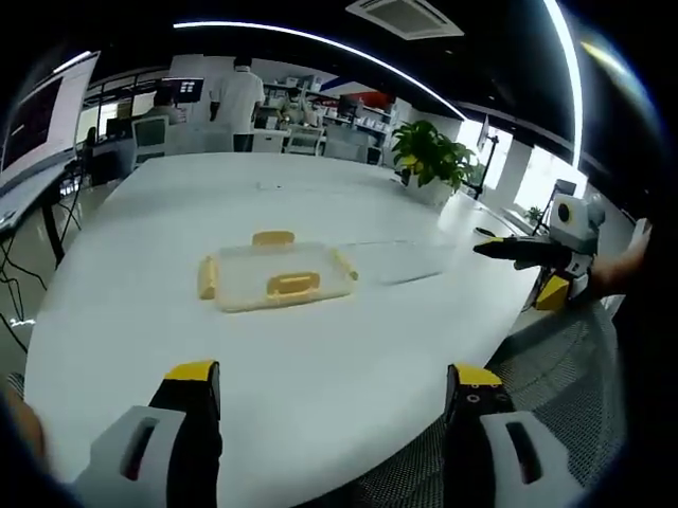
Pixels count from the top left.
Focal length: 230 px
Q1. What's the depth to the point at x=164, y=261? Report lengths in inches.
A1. 9.6 in

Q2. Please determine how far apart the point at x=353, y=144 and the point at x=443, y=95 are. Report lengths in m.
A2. 4.615 m

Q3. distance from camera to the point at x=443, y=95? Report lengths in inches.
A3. 171.4 in

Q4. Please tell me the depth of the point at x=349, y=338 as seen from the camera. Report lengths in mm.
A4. 229 mm

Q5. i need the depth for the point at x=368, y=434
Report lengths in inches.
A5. 5.7 in

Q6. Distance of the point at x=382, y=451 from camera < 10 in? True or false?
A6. true

